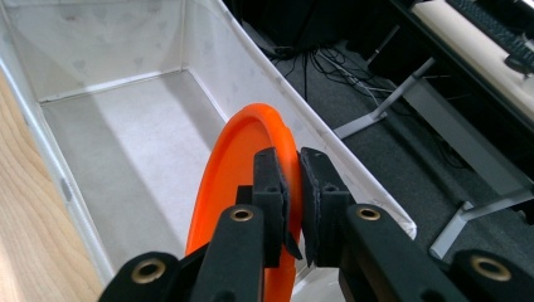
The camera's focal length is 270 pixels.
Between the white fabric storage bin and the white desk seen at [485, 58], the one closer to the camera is the white fabric storage bin.
